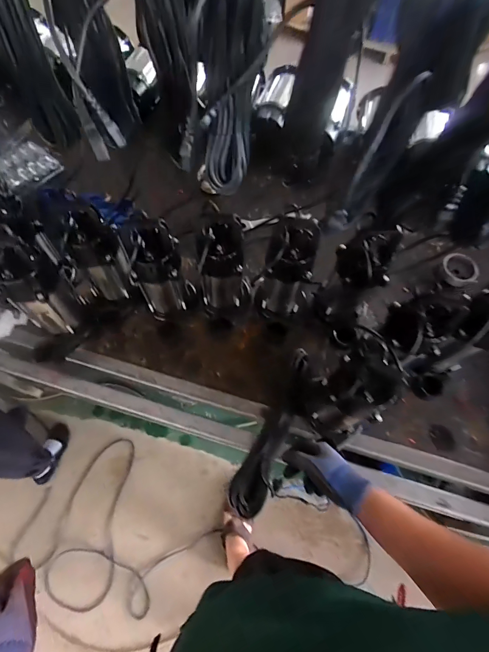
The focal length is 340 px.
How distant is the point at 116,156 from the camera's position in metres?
0.931

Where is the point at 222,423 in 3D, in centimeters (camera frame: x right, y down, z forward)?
(-4.9, 21.2, 73.6)

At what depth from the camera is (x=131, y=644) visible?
1156 mm

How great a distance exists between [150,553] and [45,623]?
38.5 centimetres

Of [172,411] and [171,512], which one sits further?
[171,512]

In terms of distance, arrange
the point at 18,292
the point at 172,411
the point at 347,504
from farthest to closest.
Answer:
1. the point at 172,411
2. the point at 18,292
3. the point at 347,504

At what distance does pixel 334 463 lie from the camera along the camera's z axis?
0.556 meters

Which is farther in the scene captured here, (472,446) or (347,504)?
(472,446)

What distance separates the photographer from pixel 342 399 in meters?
0.545

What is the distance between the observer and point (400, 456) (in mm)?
720

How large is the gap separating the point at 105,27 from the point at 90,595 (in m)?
1.596

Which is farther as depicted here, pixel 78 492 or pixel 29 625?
pixel 78 492

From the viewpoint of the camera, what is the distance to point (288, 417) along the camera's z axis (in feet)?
2.306

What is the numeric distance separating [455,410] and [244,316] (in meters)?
0.521

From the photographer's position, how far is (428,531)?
478mm

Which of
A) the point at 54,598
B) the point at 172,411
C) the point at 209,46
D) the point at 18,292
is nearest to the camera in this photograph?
the point at 209,46

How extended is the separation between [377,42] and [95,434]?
5.048 feet

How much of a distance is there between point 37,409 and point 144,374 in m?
0.954

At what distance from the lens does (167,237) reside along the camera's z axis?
585 mm

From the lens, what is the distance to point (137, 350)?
2.620ft

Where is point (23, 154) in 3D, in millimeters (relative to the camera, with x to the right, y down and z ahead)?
(-654, -508, 1001)

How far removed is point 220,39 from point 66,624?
5.505ft

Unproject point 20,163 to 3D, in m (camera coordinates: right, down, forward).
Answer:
(-0.658, -0.477, 0.993)
